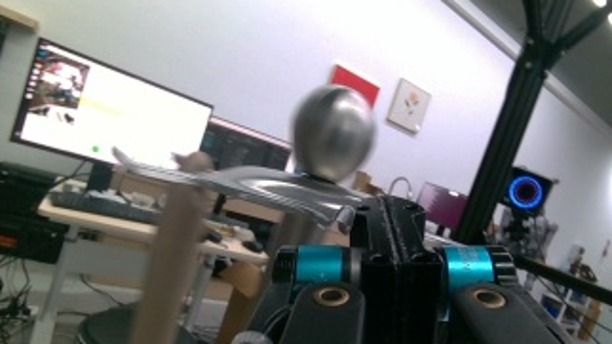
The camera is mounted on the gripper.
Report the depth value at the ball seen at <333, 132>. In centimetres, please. I'd estimate 15 centimetres.
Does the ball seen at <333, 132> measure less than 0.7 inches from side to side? no
